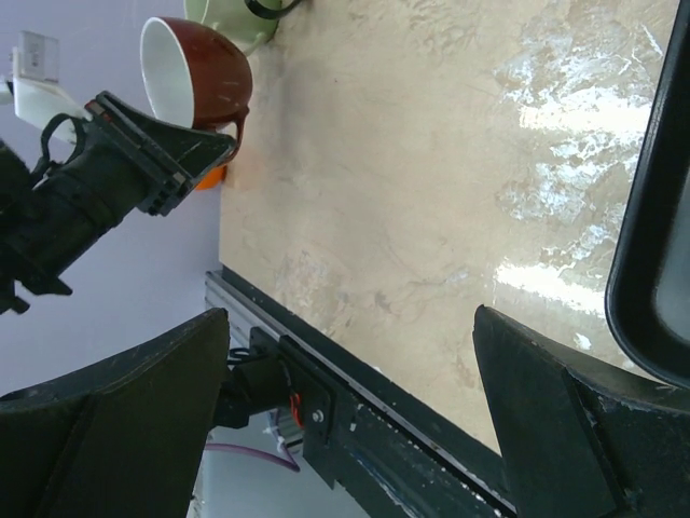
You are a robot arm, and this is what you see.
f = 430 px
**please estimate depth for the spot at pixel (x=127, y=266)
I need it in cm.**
Maybe 66.0 cm.

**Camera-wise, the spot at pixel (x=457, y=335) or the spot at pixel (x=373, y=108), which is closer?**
The spot at pixel (x=457, y=335) is closer to the camera.

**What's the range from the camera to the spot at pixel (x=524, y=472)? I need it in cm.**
10.4 cm, roughly.

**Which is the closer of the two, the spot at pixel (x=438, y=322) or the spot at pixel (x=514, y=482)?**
Should be the spot at pixel (x=514, y=482).

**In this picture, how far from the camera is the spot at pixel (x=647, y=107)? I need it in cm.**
22.3 cm, roughly.

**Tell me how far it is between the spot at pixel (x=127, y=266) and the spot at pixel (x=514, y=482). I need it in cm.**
It comes to 67.9 cm.

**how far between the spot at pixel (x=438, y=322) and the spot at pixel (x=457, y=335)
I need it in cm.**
roughly 2.1 cm

